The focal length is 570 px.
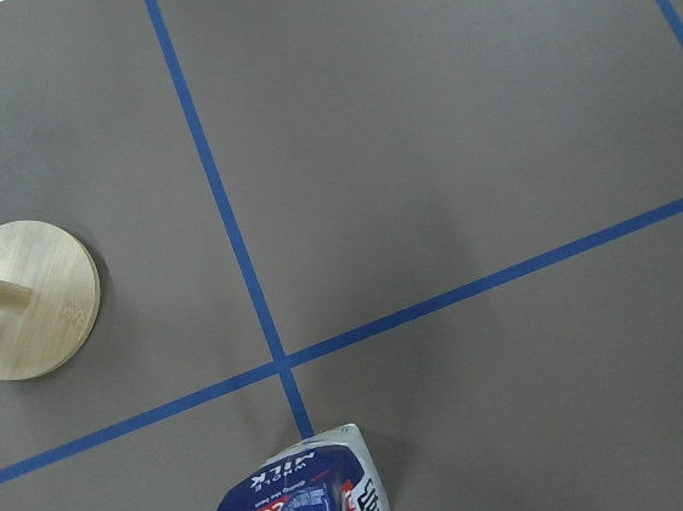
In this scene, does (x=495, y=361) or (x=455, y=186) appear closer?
(x=495, y=361)

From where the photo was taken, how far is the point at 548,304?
432 mm

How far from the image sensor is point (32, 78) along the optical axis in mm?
493

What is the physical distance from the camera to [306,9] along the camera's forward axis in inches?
19.38

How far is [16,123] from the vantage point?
48.5 centimetres

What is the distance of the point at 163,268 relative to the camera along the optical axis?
0.452m

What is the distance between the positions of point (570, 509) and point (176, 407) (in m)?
0.298

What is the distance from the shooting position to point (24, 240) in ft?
1.472

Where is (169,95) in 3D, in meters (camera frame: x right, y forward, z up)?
(-0.147, 0.483, 0.137)

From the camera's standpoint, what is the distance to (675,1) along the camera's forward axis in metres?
0.476

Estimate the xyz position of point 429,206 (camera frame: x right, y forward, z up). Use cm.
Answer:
(7.0, 45.2, 3.9)

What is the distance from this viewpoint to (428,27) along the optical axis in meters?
0.483

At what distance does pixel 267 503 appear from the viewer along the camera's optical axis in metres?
0.265

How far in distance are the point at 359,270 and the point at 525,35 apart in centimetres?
24.1

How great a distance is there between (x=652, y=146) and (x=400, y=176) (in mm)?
199

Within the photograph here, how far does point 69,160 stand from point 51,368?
0.174m

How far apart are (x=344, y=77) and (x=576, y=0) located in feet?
0.671

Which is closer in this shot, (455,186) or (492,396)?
(492,396)

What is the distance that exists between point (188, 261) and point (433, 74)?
0.253m

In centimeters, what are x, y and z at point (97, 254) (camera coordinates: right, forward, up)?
(-19.9, 45.7, 0.1)
